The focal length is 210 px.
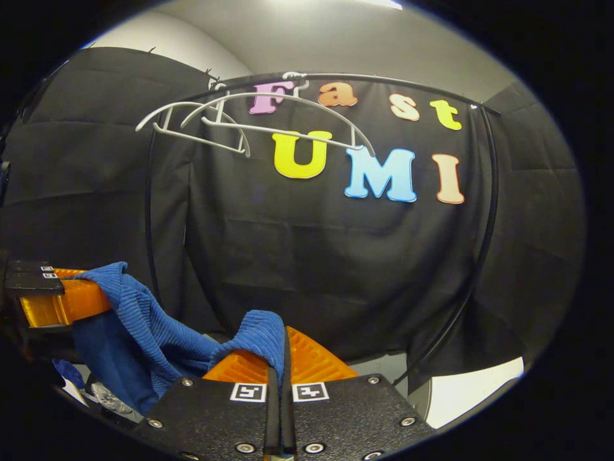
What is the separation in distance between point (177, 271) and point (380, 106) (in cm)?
137.2

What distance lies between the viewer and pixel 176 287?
2.618 feet

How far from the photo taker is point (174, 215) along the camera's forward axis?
0.814 meters

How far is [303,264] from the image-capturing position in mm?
847

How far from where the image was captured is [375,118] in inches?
32.68

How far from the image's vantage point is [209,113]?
92.5 centimetres

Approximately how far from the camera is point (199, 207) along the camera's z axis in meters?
0.906

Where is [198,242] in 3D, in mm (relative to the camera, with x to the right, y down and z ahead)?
(-532, 65, 908)

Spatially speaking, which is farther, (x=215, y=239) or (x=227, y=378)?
(x=215, y=239)

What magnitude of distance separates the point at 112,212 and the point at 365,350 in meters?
1.384

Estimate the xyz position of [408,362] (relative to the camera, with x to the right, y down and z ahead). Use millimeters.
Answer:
(586, 789, 783)

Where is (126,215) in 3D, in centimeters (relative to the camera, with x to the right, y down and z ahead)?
(-70.4, -7.5, 57.5)

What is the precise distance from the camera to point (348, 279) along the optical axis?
836mm

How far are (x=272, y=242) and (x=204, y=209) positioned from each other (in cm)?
39.2

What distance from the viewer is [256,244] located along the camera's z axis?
2.846 ft

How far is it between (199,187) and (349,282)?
87.7 centimetres

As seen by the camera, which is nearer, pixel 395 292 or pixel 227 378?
pixel 227 378

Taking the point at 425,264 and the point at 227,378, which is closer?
the point at 227,378

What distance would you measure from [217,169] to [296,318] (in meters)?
0.895

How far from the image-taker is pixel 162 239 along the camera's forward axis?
2.442 ft

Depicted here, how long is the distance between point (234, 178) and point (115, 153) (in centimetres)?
58.5
